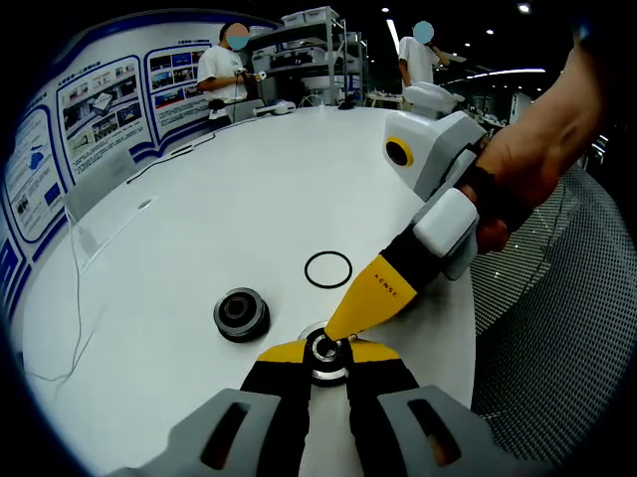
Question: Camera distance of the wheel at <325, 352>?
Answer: approximately 11.9 centimeters

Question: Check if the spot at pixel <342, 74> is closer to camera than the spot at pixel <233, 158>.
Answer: no

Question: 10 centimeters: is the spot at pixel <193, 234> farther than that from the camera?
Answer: yes

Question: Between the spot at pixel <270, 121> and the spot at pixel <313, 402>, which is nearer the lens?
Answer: the spot at pixel <313, 402>

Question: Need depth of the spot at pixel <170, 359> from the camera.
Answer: approximately 12.5 centimeters

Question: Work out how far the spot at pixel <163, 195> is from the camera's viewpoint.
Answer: approximately 37.1 centimeters

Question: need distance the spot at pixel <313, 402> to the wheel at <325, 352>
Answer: approximately 3.9 centimeters

